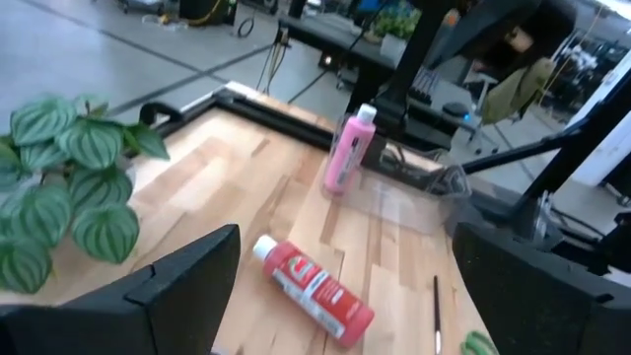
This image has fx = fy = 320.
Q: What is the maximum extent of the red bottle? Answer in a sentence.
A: From one end to the other, the red bottle is roughly 163 mm.
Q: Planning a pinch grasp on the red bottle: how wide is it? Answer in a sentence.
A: To grasp the red bottle, the gripper must open about 48 mm.
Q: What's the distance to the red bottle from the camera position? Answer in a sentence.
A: The image puts the red bottle at a depth of 354 mm.
